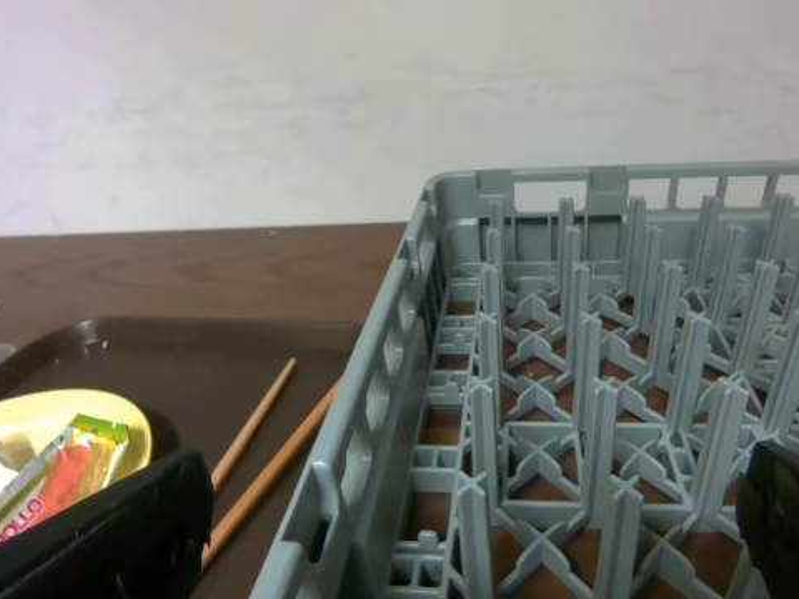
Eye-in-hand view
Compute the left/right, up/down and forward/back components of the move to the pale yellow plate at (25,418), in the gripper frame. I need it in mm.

left 287 mm / down 144 mm / forward 209 mm

